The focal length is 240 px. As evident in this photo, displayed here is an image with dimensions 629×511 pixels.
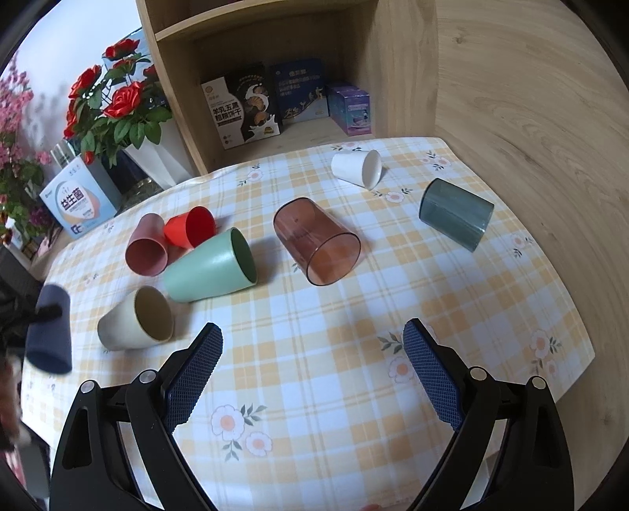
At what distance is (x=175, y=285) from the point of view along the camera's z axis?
25.5cm

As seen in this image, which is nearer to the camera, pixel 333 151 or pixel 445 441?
pixel 445 441

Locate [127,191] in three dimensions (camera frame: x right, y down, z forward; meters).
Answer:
(-0.615, -0.235, 0.622)

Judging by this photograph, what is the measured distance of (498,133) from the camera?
0.926ft

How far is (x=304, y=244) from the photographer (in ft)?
0.816

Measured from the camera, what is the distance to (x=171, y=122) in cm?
38.4

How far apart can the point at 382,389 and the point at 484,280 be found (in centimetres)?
18.6

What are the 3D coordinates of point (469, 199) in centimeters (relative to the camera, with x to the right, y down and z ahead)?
(19.9, -7.7, 25.2)

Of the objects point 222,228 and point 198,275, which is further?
point 222,228

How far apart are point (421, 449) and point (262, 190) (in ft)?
1.461

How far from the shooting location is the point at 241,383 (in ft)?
0.729

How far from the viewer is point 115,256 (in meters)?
0.391

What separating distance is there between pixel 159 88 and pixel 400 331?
56.7 centimetres

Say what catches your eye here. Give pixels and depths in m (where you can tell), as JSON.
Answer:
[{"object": "clear brown cup", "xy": [316, 245]}, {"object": "red cup", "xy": [190, 228], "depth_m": 0.316}, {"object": "pink cup", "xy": [146, 244]}, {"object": "green cup", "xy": [210, 267], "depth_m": 0.247}, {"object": "beige cup", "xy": [135, 324], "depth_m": 0.208}, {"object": "white cup", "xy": [355, 168], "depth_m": 0.351}]

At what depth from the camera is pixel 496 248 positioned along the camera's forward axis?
0.274m

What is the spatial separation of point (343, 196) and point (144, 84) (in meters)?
0.454

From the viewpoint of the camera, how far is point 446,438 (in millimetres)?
155

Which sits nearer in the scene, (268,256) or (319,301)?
(319,301)
